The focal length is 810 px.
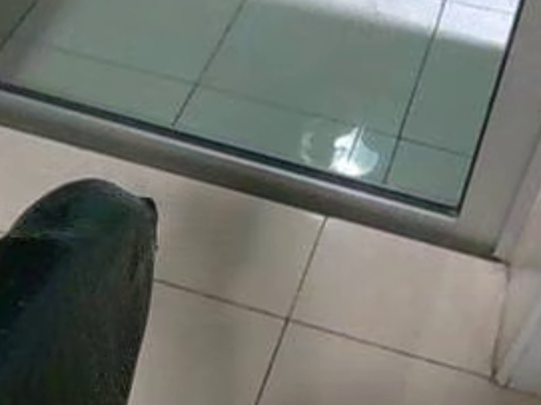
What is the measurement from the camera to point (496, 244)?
908mm

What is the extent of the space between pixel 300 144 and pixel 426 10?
22.6 centimetres

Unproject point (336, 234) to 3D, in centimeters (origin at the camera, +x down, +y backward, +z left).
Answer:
(3.7, -94.7, -7.8)

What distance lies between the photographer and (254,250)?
3.089ft

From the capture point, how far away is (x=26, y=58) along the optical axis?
115.8cm

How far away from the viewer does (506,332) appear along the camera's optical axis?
2.744 feet

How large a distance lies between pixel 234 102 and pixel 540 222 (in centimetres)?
46.5

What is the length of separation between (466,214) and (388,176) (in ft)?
0.38

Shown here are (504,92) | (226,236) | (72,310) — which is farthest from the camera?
(226,236)

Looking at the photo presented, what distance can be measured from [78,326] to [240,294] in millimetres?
846

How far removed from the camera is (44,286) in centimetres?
7.4

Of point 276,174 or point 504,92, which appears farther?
point 276,174

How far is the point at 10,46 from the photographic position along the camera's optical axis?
46.15 inches

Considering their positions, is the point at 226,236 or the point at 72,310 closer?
the point at 72,310

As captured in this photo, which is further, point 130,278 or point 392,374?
point 392,374

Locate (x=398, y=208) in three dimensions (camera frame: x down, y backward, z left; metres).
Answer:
(0.007, -0.934, -0.149)

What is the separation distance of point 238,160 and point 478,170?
291 millimetres

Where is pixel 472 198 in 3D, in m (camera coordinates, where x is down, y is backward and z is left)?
(-0.004, -0.879, -0.223)

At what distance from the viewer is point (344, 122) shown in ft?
3.32

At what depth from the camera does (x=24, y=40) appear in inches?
46.01

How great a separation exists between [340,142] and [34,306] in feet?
3.09

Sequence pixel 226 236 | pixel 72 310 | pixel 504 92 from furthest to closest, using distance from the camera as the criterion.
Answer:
1. pixel 226 236
2. pixel 504 92
3. pixel 72 310

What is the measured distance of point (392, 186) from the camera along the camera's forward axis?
96.4cm
